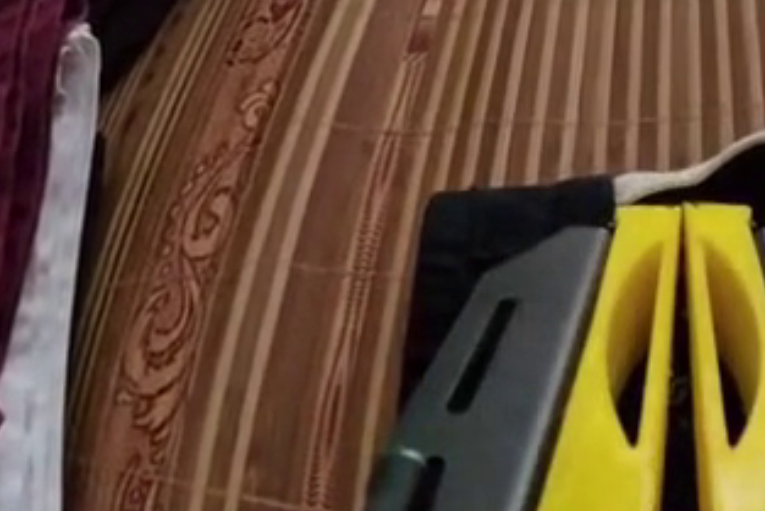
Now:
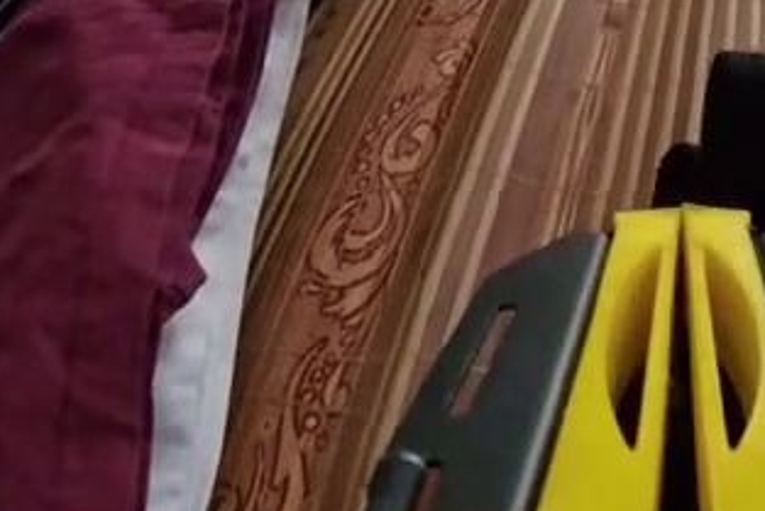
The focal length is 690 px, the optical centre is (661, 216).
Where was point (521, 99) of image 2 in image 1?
[313, 156]
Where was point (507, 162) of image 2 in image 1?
[294, 240]
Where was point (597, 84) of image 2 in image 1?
[395, 130]
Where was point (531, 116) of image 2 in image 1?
[321, 177]
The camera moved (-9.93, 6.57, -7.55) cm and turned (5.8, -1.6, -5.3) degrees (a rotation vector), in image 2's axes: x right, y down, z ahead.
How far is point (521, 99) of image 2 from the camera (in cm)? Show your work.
Same point in image 1: (313, 156)
Lens distortion: too large to triangulate
Depth ≈ 46.8 cm
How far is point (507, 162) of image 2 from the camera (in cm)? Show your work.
Same point in image 1: (294, 240)
Lens distortion: too large to triangulate
Depth ≈ 43.5 cm
